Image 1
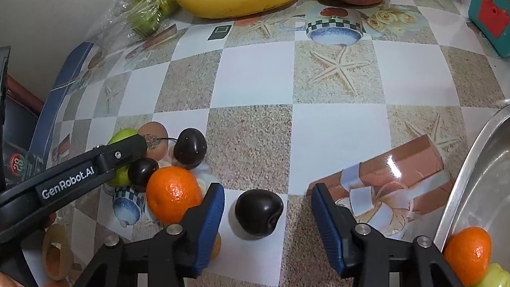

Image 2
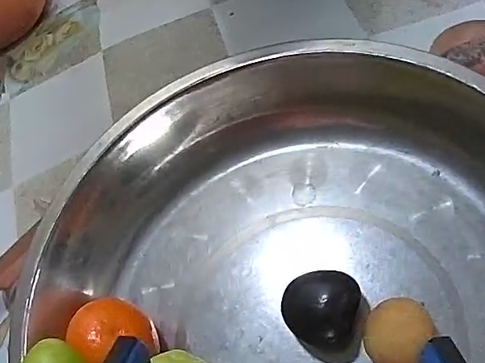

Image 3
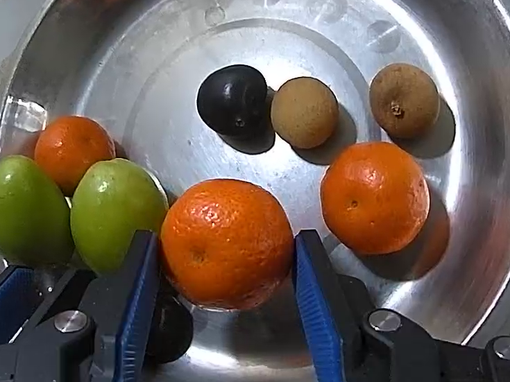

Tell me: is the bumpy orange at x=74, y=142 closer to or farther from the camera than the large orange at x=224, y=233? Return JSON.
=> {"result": "farther"}
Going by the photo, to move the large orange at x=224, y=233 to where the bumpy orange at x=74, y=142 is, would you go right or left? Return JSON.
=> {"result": "left"}
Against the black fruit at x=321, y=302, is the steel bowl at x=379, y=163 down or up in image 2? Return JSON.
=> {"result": "up"}
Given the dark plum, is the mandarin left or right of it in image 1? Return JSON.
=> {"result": "left"}
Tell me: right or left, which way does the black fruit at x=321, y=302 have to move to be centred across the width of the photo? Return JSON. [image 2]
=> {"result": "left"}
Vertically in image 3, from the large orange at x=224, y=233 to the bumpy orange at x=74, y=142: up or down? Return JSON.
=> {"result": "up"}
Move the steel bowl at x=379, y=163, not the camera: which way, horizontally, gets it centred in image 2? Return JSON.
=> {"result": "left"}
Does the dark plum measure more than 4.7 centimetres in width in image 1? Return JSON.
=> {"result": false}
